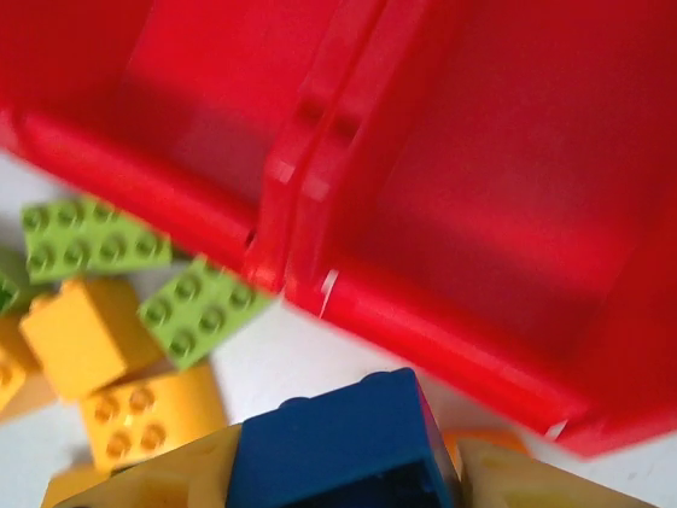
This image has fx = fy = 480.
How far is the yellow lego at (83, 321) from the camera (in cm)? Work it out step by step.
Physical span ≈ 4.4 cm
Opposite edges: (64, 282), (113, 382)
Apparent span = √((113 − 64)² + (382 − 282)²) = 111 px
Distance = focal length × physical span / apparent span = 480 × 4.4 / 111 = 19.0 cm
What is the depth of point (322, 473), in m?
0.071
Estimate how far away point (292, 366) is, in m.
0.206
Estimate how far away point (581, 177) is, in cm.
18.2
